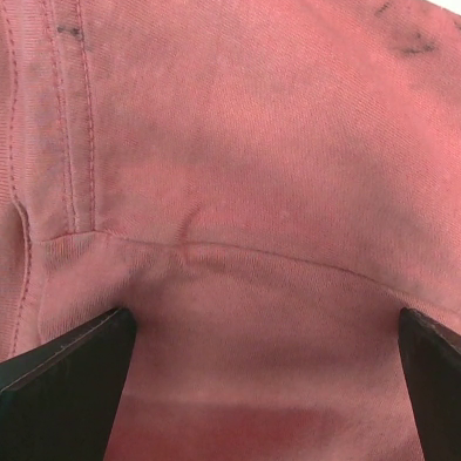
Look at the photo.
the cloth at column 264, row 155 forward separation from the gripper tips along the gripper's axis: 2.9 centimeters
